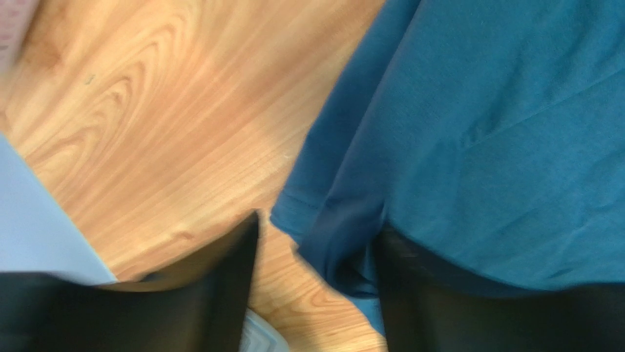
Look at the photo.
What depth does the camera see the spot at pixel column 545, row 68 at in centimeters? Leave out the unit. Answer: 14.4
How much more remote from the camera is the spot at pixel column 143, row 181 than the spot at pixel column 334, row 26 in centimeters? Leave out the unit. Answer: 8.0
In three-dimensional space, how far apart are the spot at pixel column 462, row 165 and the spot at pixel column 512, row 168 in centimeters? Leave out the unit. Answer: 2.4
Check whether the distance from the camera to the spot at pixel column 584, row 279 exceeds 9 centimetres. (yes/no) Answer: Yes.
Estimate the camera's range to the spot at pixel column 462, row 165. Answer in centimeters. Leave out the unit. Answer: 16.9
